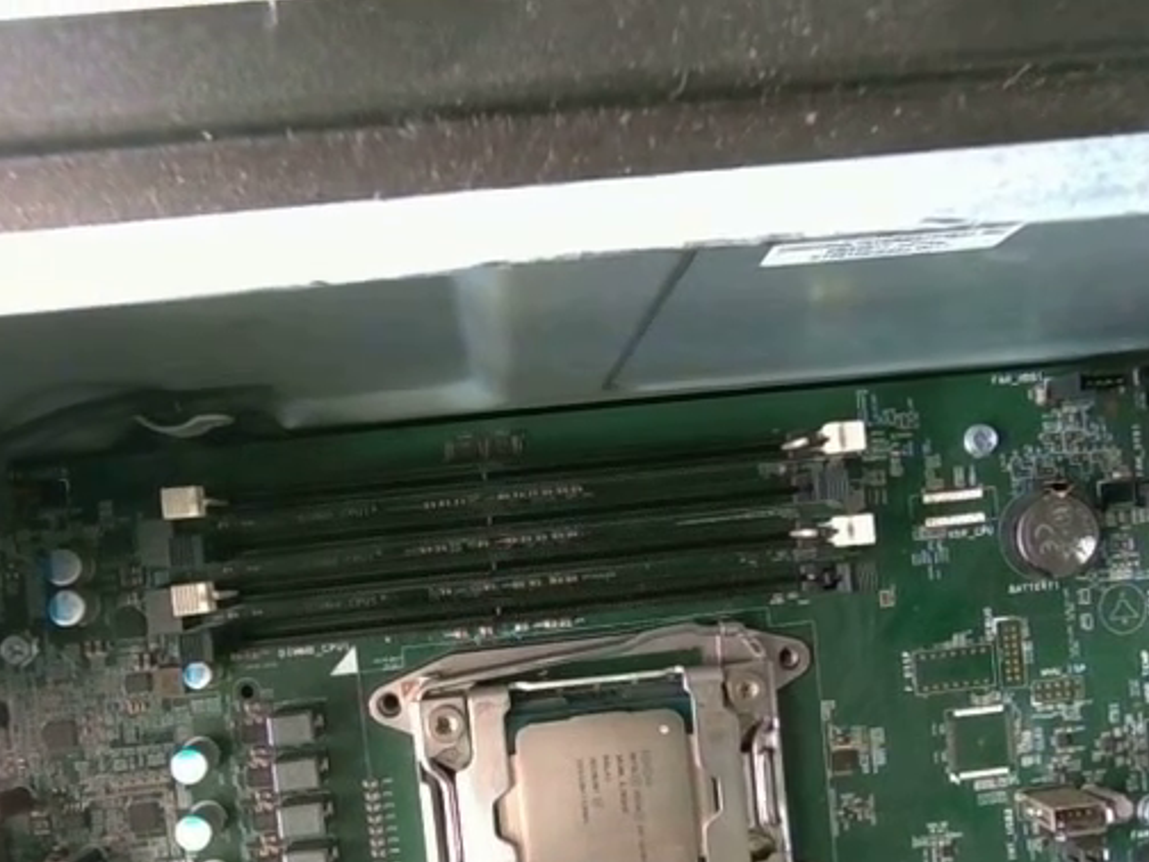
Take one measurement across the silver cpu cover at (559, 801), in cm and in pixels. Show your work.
True size ≈ 8.2 cm
Endpoints: (425, 818), (783, 775)
Apparent size = sqrt((783 - 425)^2 + (818 - 775)^2) = 361 px
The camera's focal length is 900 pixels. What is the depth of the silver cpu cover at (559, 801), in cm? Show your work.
Distance from the camera = focal length * true size / apparent size = 900 * 8.2 / 361 = 20.4 cm
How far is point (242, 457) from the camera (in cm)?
20.5
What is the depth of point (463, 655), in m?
0.208
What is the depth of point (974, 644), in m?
0.217
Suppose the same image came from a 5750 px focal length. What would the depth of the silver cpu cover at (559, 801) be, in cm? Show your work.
Distance from the camera = focal length * true size / apparent size = 5750 * 8.2 / 361 = 130.6 cm
